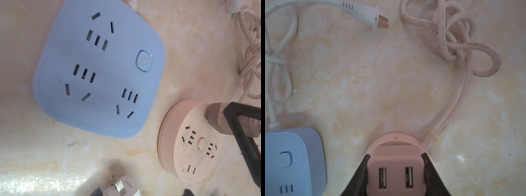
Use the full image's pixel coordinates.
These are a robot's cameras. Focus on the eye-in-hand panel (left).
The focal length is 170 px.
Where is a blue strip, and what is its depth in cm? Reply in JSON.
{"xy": [99, 64], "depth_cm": 12.7}
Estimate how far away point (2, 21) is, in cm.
11.6
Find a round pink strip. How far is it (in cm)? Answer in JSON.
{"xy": [188, 150], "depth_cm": 20.5}
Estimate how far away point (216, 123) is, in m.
0.197
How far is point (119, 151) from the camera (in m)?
0.183
